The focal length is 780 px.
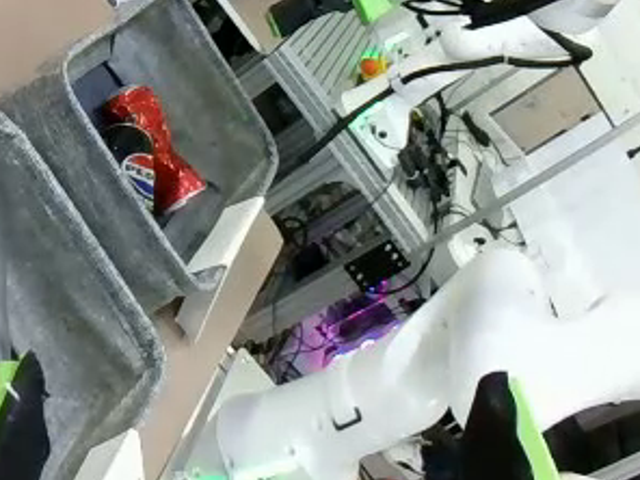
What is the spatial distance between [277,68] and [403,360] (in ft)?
3.68

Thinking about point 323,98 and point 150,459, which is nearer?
point 150,459

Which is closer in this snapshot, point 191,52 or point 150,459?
point 150,459

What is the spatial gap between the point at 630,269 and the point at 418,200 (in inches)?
23.75

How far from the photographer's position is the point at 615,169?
78.81 inches

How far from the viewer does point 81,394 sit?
0.54 meters

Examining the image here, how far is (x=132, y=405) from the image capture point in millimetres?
515

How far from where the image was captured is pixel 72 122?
1.815 feet

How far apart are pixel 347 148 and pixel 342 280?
1.436 ft

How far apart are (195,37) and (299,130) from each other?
1.16 meters

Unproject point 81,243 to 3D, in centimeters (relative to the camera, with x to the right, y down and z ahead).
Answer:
(-15.8, 0.3, 50.6)

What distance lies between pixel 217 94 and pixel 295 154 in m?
1.15

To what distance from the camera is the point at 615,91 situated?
10.109 ft

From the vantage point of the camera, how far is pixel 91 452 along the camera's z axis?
1.582 ft

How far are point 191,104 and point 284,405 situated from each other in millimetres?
349

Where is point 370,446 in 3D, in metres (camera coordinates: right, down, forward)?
(0.059, 0.225, 0.840)

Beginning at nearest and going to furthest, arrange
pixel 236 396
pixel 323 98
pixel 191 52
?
pixel 191 52
pixel 236 396
pixel 323 98

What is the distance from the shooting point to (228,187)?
2.799 ft

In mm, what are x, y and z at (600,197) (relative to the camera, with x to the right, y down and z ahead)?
(751, -104, 2012)

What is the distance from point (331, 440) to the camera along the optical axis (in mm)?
835

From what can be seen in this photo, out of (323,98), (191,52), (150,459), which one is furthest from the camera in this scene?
(323,98)

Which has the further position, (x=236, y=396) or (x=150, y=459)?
(x=236, y=396)

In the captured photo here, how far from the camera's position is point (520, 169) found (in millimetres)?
2091
